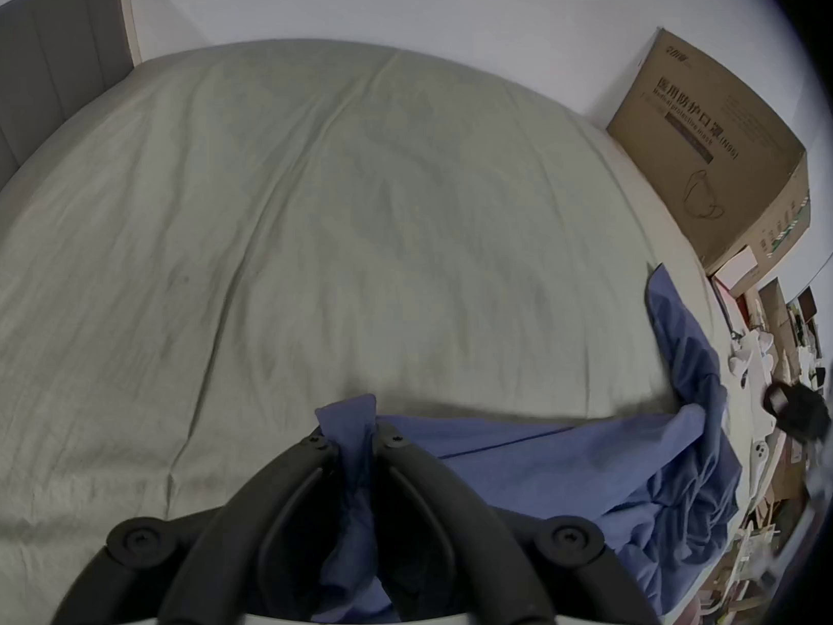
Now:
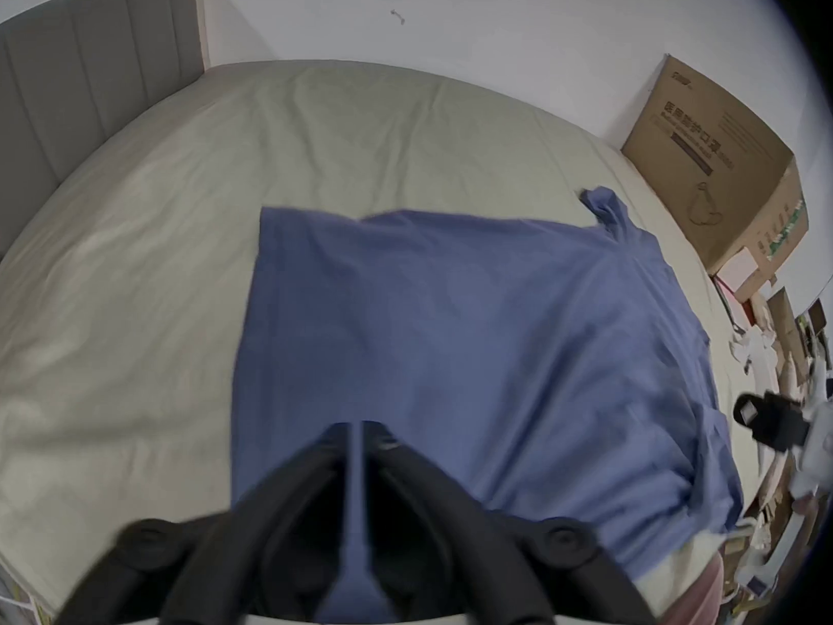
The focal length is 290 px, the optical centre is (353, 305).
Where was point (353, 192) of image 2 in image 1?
[213, 228]
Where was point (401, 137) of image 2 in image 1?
[314, 127]
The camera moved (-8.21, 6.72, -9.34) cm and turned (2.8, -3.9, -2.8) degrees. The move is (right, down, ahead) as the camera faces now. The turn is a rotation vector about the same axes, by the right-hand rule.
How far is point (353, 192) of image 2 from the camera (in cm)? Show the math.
Match in image 1: (213, 228)
Lens distortion: too large to triangulate
Estimated depth ≈ 28.4 cm
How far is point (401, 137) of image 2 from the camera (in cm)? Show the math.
Match in image 1: (314, 127)
Lens distortion: too large to triangulate
Estimated depth ≈ 36.9 cm
